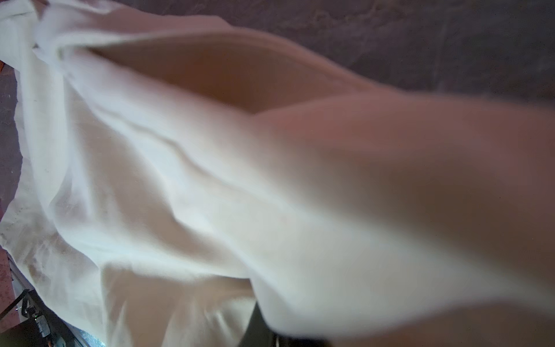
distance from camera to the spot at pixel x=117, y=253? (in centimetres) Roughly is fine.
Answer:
11 centimetres.
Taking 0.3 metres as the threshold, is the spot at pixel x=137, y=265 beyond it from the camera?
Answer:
Nope.
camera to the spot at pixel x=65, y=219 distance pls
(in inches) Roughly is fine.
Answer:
4 inches.
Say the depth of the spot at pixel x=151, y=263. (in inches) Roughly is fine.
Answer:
4 inches.
